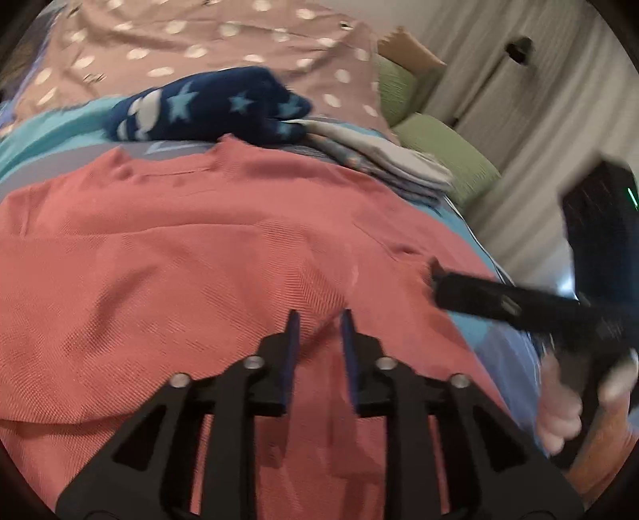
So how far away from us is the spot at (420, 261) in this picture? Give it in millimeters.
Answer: About 223 mm
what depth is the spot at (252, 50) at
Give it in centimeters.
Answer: About 62 cm
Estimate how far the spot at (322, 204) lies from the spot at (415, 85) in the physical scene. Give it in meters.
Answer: About 1.46 m
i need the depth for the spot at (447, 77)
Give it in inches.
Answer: About 40 in
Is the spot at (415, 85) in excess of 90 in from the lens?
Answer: No
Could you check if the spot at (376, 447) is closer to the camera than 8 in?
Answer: Yes
